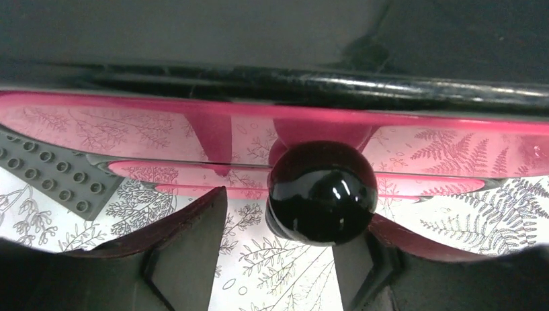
The point at <156, 154> is at a depth of 9.7 cm.
The depth at the point at <347, 291> is 10.5 cm.
From the lens, the point at <264, 295> is about 21.4 cm away.
By my estimate, the point at <285, 121> is 6.3 cm from the camera.
